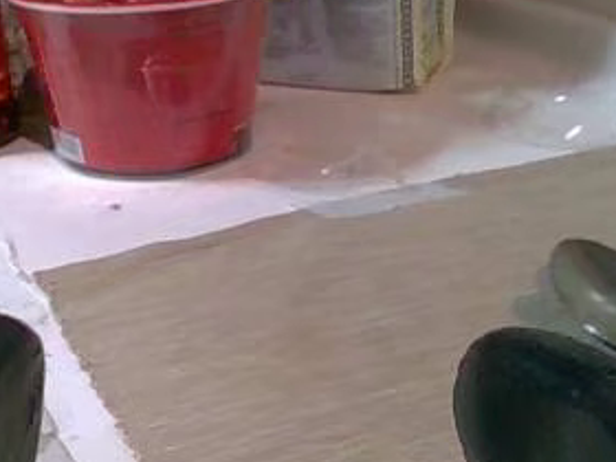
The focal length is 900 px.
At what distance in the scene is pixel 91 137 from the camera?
423mm

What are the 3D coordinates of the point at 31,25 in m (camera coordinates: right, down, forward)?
(-0.129, -0.097, 0.406)

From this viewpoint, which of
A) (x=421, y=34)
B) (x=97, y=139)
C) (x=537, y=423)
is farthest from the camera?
(x=421, y=34)

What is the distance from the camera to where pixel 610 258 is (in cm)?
32.3

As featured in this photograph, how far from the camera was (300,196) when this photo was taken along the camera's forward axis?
1.349ft

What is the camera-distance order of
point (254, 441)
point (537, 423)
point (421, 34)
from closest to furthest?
point (537, 423), point (254, 441), point (421, 34)

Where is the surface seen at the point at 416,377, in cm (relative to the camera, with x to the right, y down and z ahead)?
(3.3, 4.6, 28.1)

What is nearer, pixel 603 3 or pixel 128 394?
pixel 128 394

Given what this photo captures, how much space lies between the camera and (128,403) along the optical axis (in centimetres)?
26.6

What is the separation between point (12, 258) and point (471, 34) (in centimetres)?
38.5

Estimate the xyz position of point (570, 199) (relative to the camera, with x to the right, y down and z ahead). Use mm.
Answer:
(113, -13, 402)

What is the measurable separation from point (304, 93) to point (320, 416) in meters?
0.317

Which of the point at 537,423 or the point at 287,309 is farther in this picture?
the point at 287,309

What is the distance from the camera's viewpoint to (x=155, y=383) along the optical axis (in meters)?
0.275

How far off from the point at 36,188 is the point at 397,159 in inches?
7.06

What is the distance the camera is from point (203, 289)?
33.0 cm

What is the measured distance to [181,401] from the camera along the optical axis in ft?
0.877

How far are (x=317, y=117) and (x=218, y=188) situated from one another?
0.359ft

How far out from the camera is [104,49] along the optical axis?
39.6cm

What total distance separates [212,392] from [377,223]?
13.4 cm

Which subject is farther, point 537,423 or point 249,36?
point 249,36

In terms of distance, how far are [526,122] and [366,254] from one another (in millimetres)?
179

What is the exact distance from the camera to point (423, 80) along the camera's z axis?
0.548 m
